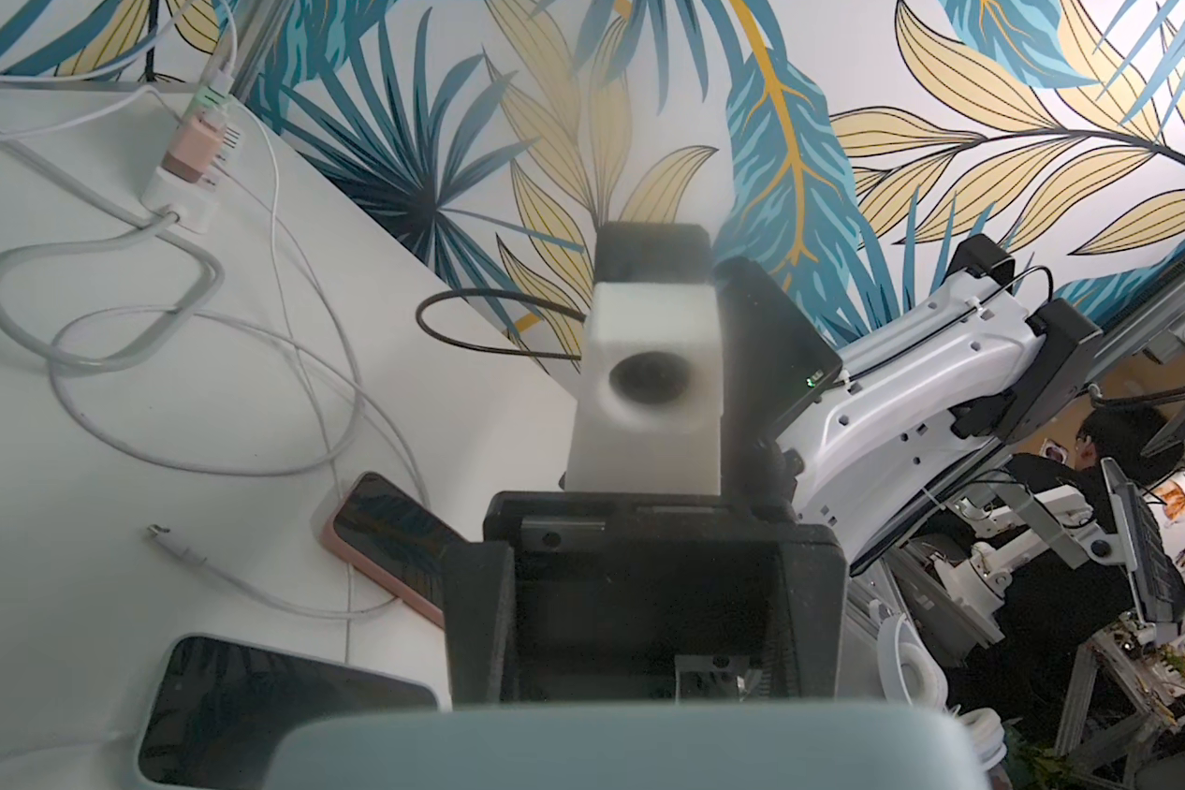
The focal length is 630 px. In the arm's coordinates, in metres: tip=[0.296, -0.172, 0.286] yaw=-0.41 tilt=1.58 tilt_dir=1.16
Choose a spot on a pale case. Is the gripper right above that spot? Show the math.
Pale case: pixel (274, 714)
Spot straight below the gripper: below the picture
Offset right in the picture: about -0.014 m
Offset up in the picture: about 0.153 m
Picture right, in the arm's axes = (cos(yaw), sin(yaw)) = (cos(-0.41), sin(-0.41)) = (0.917, -0.399)
Picture up, in the arm's axes = (-sin(yaw), cos(yaw)) = (0.399, 0.917)
Move = offset right * picture right + offset up * picture up = -0.014 * (0.917, -0.399) + 0.153 * (0.399, 0.917) = (0.048, 0.146) m
Target = tip + move = (0.296, -0.172) + (0.048, 0.146) = (0.344, -0.026) m
Distance to move = sqrt(0.048^2 + 0.146^2) = 0.154 m
Lined up (within 0.02 m)? 0.154 >= 0.02, so no
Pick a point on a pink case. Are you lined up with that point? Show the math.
Pink case: pixel (389, 543)
Spot straight below the gripper: below the picture
Offset right in the picture: about 0.001 m
Offset up in the picture: about 0.285 m
Picture right, in the arm's axes = (cos(yaw), sin(yaw)) = (cos(-0.41), sin(-0.41)) = (0.917, -0.399)
Picture up, in the arm's axes = (-sin(yaw), cos(yaw)) = (0.399, 0.917)
Move = offset right * picture right + offset up * picture up = 0.001 * (0.917, -0.399) + 0.285 * (0.399, 0.917) = (0.115, 0.261) m
Target = tip + move = (0.296, -0.172) + (0.115, 0.261) = (0.411, 0.089) m
Distance to move = sqrt(0.115^2 + 0.261^2) = 0.285 m
Lined up (within 0.02 m)? 0.285 >= 0.02, so no
